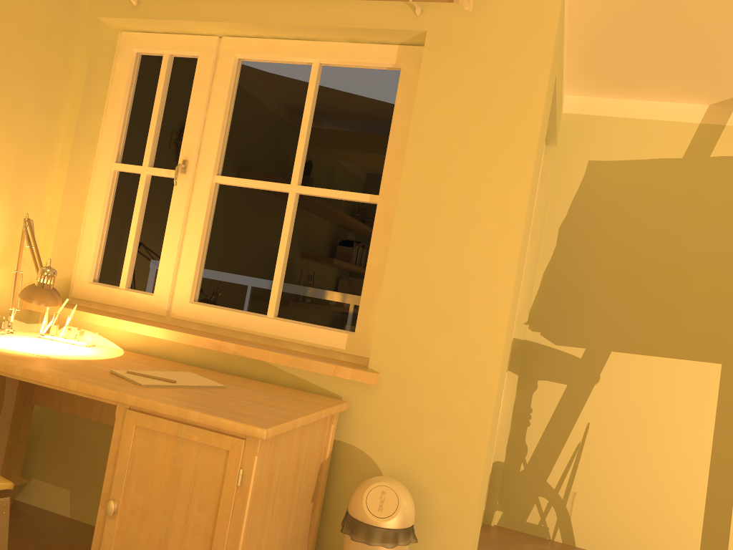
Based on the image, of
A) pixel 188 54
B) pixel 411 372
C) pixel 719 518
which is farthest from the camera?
pixel 719 518

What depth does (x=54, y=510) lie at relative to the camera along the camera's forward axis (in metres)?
2.62

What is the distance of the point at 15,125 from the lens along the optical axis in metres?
2.53

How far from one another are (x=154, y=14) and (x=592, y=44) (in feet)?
6.33

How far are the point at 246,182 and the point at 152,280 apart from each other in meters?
0.61

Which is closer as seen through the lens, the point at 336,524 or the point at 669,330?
the point at 336,524

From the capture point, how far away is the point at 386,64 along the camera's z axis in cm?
251

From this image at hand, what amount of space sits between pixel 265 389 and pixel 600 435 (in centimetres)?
200

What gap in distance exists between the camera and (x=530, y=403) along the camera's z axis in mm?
3457

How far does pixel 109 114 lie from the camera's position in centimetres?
287

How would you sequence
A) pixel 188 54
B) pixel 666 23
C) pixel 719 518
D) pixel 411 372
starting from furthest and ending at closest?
pixel 719 518, pixel 188 54, pixel 666 23, pixel 411 372

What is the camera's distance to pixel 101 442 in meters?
2.58

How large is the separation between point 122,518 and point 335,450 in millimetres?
785

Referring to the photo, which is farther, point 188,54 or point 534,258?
point 534,258

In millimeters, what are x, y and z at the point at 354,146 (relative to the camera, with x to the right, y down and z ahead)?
(-47, -515, 2542)

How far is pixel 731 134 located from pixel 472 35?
1.82 meters

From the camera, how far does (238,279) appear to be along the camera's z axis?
2641mm

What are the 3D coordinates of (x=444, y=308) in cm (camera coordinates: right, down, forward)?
(28, 12, 223)

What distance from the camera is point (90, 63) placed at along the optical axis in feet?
9.13

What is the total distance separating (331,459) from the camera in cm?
230

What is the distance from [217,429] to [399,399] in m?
0.75

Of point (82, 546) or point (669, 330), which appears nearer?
point (82, 546)

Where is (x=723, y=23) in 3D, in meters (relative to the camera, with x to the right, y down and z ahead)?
(1.40, -0.99, 2.50)
